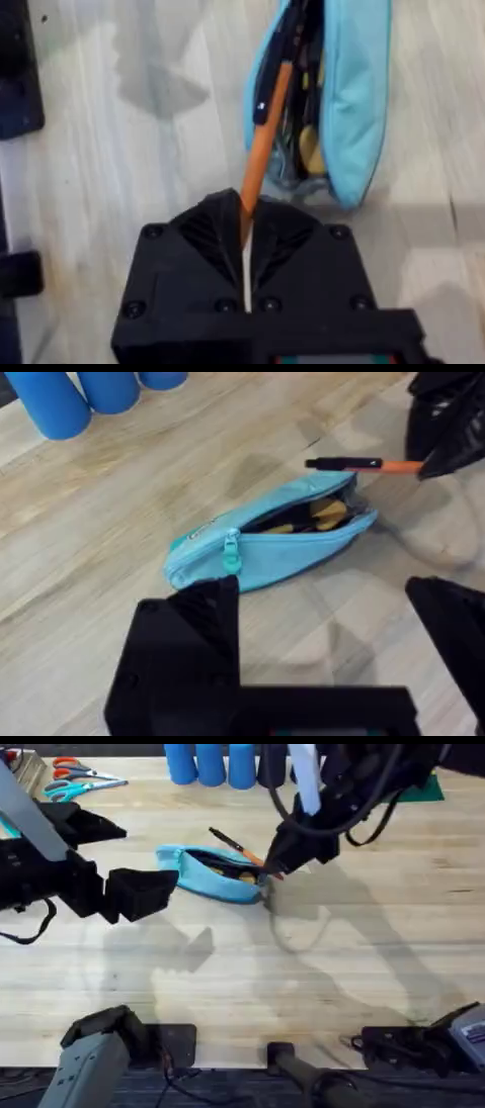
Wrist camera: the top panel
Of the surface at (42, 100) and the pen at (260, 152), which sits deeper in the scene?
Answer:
The surface at (42, 100)
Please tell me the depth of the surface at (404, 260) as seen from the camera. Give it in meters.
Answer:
0.309 m
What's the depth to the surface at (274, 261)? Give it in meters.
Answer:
0.151 m
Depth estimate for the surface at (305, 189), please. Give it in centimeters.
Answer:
31.5 cm
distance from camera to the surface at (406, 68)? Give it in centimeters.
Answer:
31.2 cm
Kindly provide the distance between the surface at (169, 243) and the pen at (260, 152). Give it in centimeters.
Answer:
6.6 cm
